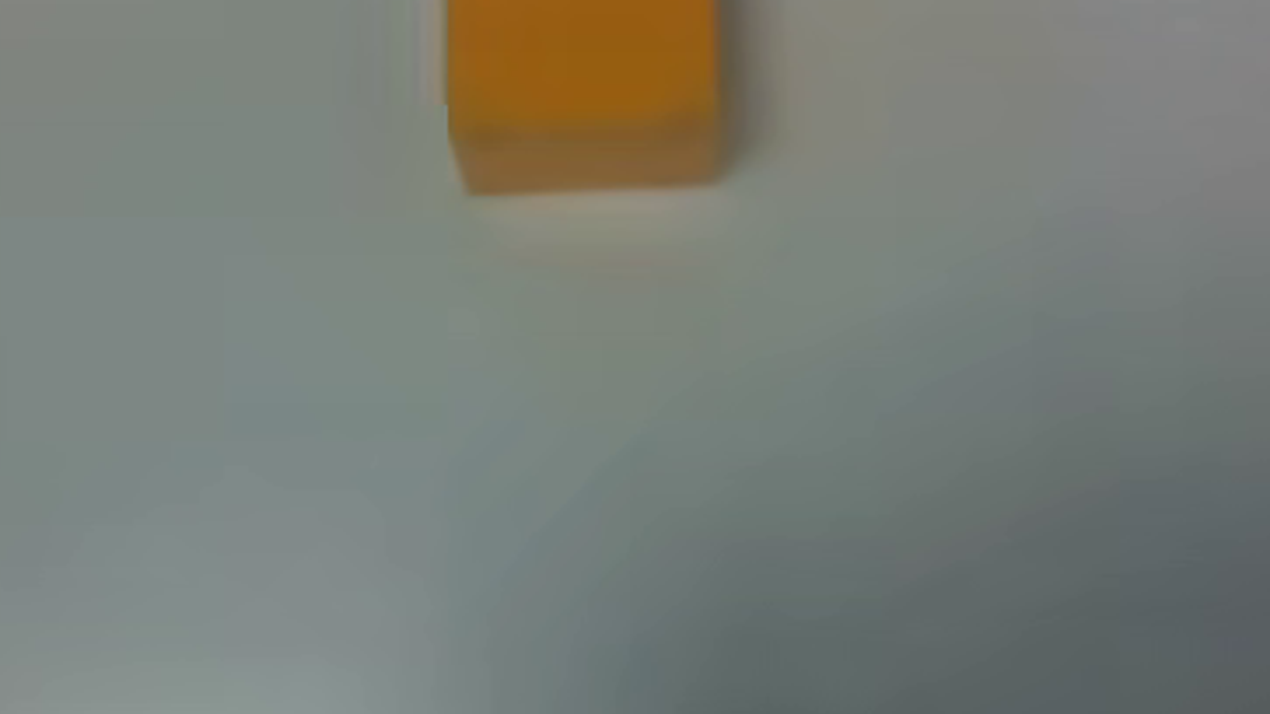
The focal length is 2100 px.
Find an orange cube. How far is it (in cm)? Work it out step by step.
Location: (579, 22)
Endpoints: (440, 37), (720, 21)
Apparent size = sqrt((720 - 440)^2 + (37 - 21)^2) = 280 px
True size: about 4.1 cm
Depth = focal length * true size / apparent size = 2100 * 4.1 / 280 = 30.8 cm
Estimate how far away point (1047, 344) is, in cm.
32.8
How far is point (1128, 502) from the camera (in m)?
0.32
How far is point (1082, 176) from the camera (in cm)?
33.2
